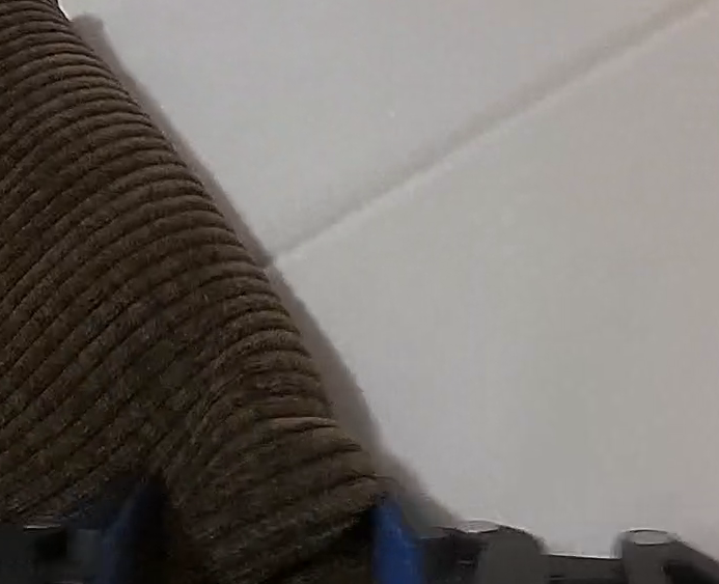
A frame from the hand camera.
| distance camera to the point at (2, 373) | 15.6 centimetres |
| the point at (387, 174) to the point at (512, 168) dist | 3.5 centimetres |
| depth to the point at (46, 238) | 16.2 centimetres |
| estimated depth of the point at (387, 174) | 21.7 centimetres |
